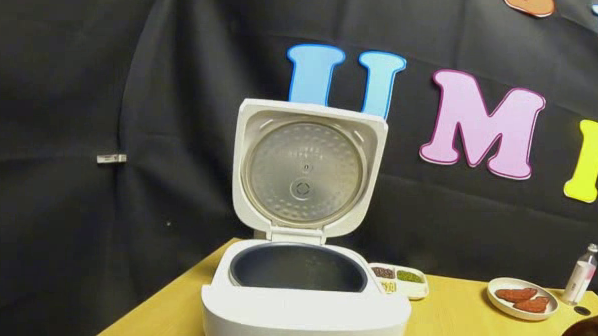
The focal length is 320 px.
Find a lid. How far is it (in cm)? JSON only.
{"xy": [308, 145], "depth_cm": 49.2}
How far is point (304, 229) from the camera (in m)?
0.545
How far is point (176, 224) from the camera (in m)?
0.862
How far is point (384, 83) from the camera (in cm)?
75.7
